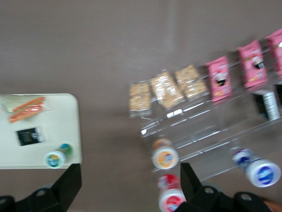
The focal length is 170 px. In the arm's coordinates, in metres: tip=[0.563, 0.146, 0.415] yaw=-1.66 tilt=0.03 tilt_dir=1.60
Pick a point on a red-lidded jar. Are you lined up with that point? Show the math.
Red-lidded jar: pixel (170, 198)
Going straight down, the gripper lands at: (144, 108)
Error right in the image ≈ 0.060 m
Error up in the image ≈ -0.175 m
Image right, in the arm's axes = (cos(yaw), sin(yaw)) = (cos(-1.66), sin(-1.66)) = (-0.089, -0.996)
Image up, in the arm's axes = (-sin(yaw), cos(yaw)) = (0.996, -0.089)
Move = error right × image right + error up × image up = 0.060 × (-0.089, -0.996) + (-0.175) × (0.996, -0.089) = (-0.180, -0.044) m
New position = tip + move = (0.563, 0.146) + (-0.180, -0.044) = (0.383, 0.102) m
Distance to move = √((-0.180)² + (-0.044)²) = 0.185 m
Lined up (within 0.02 m)? 0.185 ≥ 0.02, so no
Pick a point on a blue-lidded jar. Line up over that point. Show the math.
Blue-lidded jar: pixel (263, 173)
Going straight down, the gripper lands at: (144, 108)
Error right in the image ≈ 0.258 m
Error up in the image ≈ -0.121 m
Image right, in the arm's axes = (cos(yaw), sin(yaw)) = (cos(-1.66), sin(-1.66)) = (-0.089, -0.996)
Image up, in the arm's axes = (-sin(yaw), cos(yaw)) = (0.996, -0.089)
Move = error right × image right + error up × image up = 0.258 × (-0.089, -0.996) + (-0.121) × (0.996, -0.089) = (-0.143, -0.246) m
New position = tip + move = (0.563, 0.146) + (-0.143, -0.246) = (0.420, -0.100) m
Distance to move = √((-0.143)² + (-0.246)²) = 0.285 m
Lined up before moving (within 0.02 m)? 0.285 ≥ 0.02, so no
